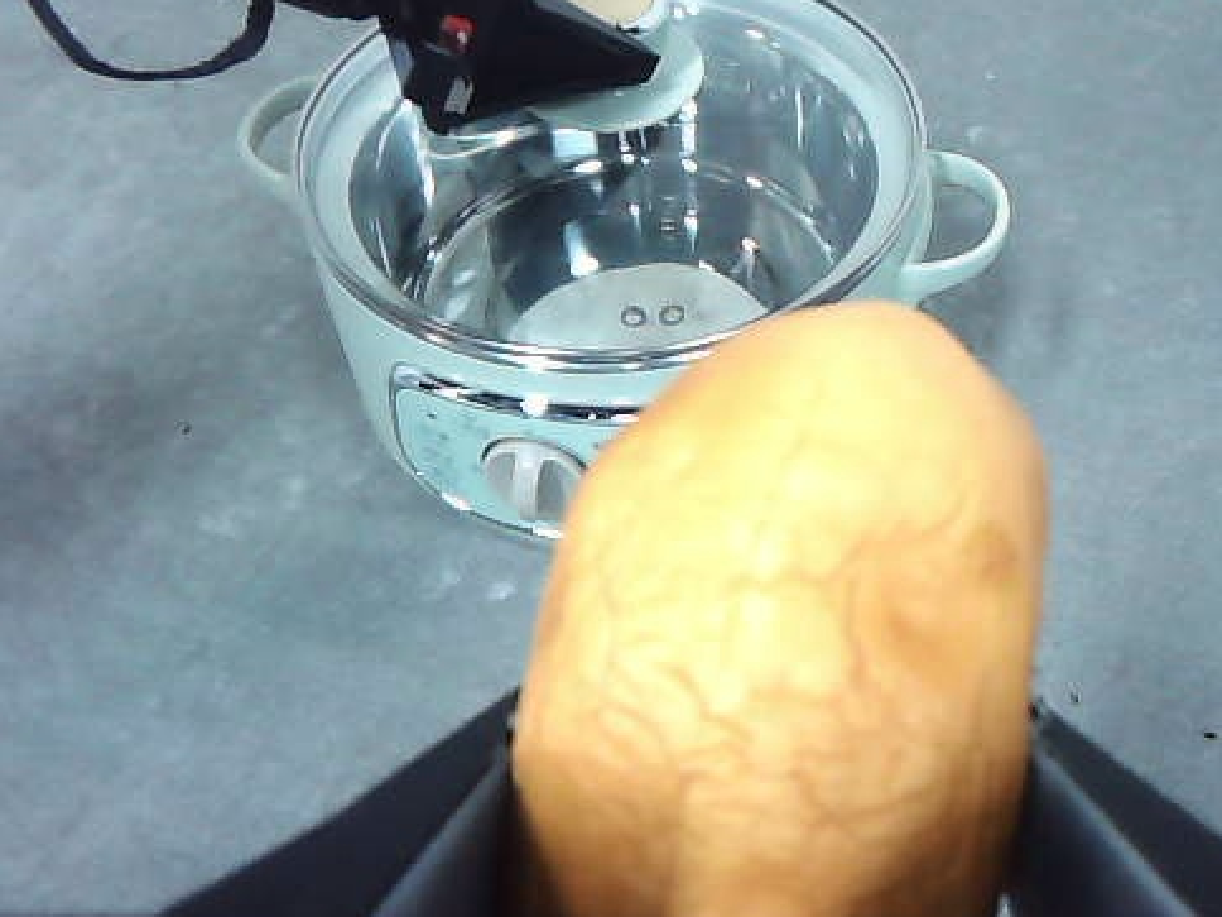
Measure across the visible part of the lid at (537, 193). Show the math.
True span ~ 23.6 cm
Edge pixels: (328, 263), (902, 74)
Span in pixels = sqrt((902 - 328)**2 + (263 - 74)**2) = 604 px
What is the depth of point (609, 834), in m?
0.092
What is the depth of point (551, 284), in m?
0.557
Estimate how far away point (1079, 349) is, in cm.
56.4
